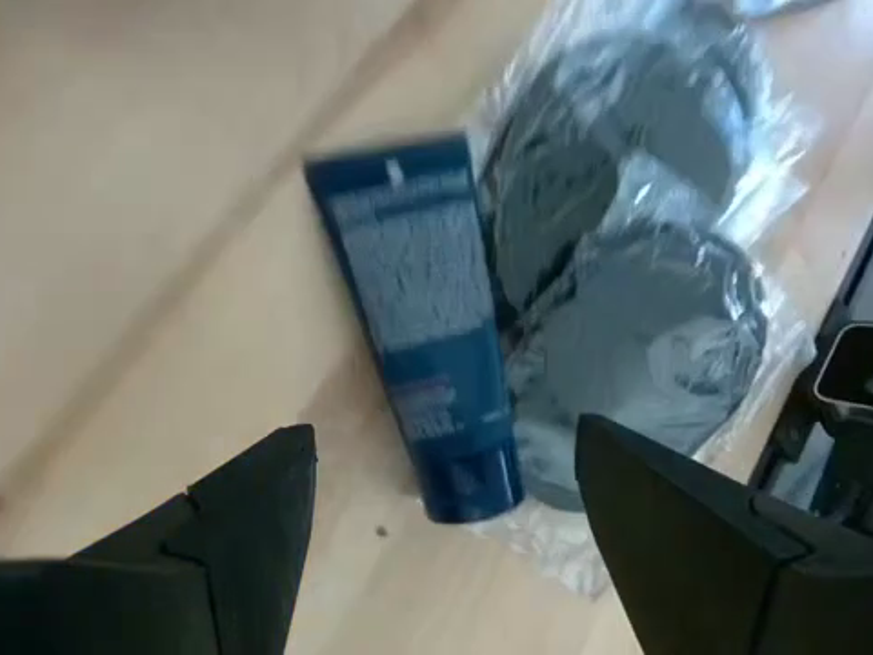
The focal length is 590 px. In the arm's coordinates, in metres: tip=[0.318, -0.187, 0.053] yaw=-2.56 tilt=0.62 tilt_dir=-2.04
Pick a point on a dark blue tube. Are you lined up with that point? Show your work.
Dark blue tube: pixel (393, 193)
Where the gripper would land if lowered straight down: (309, 393)
Offset right in the picture: about 0.019 m
Offset up in the picture: about 0.054 m
Picture right, in the arm's axes = (cos(yaw), sin(yaw)) = (cos(-2.56), sin(-2.56)) = (-0.836, -0.549)
Picture up, in the arm's axes = (-sin(yaw), cos(yaw)) = (0.549, -0.836)
Move = offset right * picture right + offset up * picture up = 0.019 * (-0.836, -0.549) + 0.054 * (0.549, -0.836) = (0.014, -0.056) m
Target = tip + move = (0.318, -0.187) + (0.014, -0.056) = (0.332, -0.243) m
Distance to move = sqrt(0.014^2 + (-0.056)^2) = 0.058 m
Lined up (within 0.02 m)? 0.058 >= 0.02, so no
